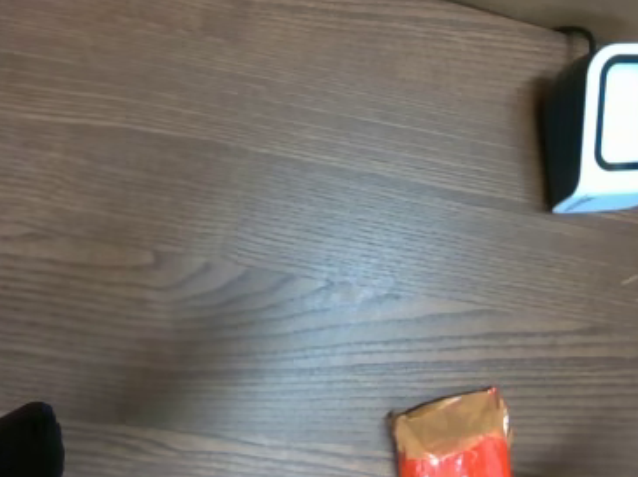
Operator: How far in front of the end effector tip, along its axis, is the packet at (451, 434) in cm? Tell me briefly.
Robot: Still 24.1 cm.
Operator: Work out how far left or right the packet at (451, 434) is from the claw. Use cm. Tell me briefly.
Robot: Looks like 7.3 cm right.
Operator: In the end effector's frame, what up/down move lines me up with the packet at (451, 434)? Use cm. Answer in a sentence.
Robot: It's 24.3 cm down in the gripper's frame.
